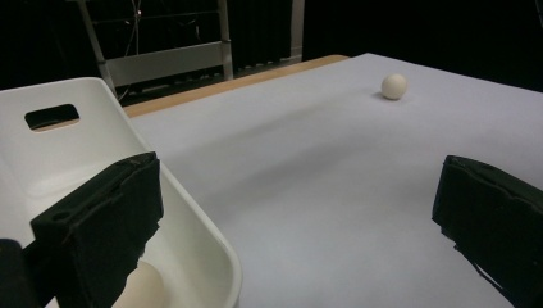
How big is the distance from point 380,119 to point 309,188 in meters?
0.191

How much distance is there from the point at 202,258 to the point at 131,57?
5.891ft

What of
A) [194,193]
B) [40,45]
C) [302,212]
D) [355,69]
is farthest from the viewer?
[40,45]

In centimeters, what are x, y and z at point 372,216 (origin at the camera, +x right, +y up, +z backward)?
(8.9, -5.5, -24.6)

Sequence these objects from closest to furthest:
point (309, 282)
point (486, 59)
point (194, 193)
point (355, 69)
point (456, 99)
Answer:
point (309, 282) → point (194, 193) → point (456, 99) → point (355, 69) → point (486, 59)

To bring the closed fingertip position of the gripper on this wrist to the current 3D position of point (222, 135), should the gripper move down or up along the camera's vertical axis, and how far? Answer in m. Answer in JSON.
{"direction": "up", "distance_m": 0.032}

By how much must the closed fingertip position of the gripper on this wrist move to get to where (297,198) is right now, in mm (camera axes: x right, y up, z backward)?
(16, -35, -153)

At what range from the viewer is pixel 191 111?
42.9 centimetres

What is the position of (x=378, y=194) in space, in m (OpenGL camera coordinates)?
(0.104, -0.039, -0.269)

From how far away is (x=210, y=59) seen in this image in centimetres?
181.0

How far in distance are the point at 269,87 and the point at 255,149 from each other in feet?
0.672

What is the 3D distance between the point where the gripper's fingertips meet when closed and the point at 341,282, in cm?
12.2

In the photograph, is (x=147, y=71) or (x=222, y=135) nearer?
(x=222, y=135)

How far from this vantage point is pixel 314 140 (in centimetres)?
35.5

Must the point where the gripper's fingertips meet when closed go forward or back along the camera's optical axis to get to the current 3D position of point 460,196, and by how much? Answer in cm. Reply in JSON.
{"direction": "back", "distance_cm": 3.9}

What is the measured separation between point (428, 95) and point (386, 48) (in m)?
0.683

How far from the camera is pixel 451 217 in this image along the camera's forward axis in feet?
0.256

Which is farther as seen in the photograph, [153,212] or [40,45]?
[40,45]

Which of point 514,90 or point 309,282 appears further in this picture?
point 514,90

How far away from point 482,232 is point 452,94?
49.7cm

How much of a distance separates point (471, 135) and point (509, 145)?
0.131 feet

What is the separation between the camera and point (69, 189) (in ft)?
0.892

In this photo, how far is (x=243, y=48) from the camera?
2319mm

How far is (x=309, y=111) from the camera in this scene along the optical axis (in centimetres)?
42.6

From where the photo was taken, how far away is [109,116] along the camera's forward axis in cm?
25.2

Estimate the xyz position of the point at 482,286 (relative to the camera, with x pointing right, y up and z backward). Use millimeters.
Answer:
(146, -92, -191)

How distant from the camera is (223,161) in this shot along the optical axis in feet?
1.045
